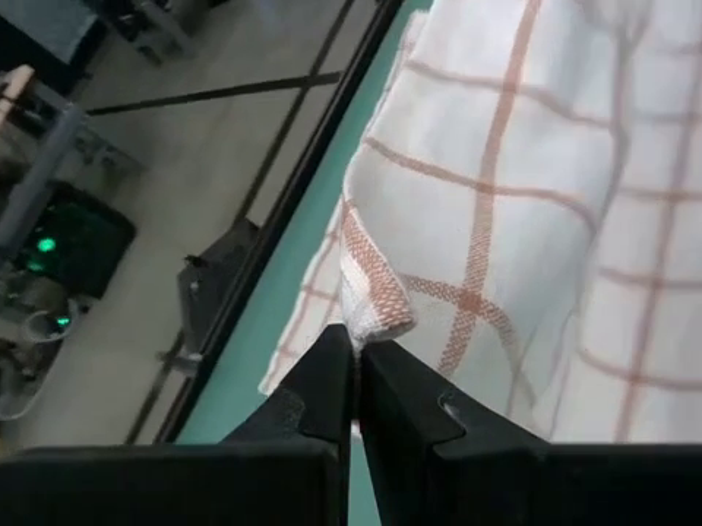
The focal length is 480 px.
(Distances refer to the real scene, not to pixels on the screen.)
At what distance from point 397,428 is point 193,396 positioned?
19.46 inches

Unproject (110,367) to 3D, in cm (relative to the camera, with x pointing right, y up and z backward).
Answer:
(-125.5, -54.6, -235.4)

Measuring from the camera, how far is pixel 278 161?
7.297 feet

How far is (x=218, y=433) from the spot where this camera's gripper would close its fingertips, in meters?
0.421

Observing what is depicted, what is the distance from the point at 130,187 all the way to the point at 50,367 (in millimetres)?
1252

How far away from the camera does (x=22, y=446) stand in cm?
253.7

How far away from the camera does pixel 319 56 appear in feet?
7.868

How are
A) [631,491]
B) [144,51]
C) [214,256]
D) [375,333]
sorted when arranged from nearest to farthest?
[631,491] → [375,333] → [214,256] → [144,51]

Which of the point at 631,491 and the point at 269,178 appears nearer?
the point at 631,491

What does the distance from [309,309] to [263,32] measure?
2.858m

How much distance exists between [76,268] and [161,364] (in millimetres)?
999

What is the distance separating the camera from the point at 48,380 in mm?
2666

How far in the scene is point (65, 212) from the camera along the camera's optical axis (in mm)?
2552

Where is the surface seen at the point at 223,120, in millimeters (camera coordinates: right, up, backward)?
(-752, 834, -2721)

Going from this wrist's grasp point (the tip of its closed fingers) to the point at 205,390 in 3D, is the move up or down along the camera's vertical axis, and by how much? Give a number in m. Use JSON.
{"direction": "down", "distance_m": 0.123}

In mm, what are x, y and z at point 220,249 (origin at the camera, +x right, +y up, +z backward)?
(-307, 32, -1087)

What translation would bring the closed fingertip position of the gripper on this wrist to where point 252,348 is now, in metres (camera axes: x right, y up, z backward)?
(-0.107, -0.072, -0.391)

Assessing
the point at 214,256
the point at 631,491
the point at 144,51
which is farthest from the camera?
the point at 144,51

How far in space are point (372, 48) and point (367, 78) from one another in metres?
0.039

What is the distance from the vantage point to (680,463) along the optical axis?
3.7cm

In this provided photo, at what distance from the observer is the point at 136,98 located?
142.88 inches

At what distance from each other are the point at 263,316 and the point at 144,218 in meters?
2.573

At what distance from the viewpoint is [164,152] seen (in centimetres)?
298.3

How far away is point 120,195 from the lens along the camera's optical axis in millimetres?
3109

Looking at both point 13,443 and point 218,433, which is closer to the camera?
point 218,433

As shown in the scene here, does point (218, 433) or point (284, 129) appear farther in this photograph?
point (284, 129)

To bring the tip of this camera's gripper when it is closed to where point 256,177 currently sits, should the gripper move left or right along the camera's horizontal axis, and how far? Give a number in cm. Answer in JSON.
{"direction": "left", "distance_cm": 46.1}
